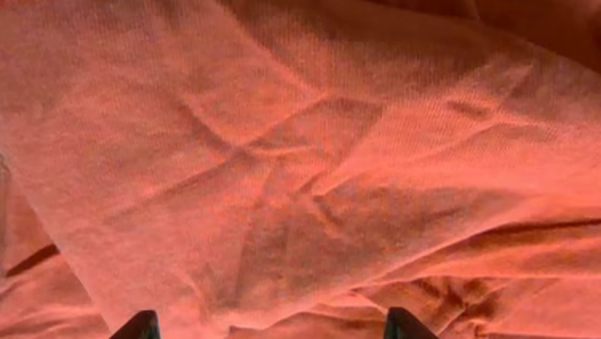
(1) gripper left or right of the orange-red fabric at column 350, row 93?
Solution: left
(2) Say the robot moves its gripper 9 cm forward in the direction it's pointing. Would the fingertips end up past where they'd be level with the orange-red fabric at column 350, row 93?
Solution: yes
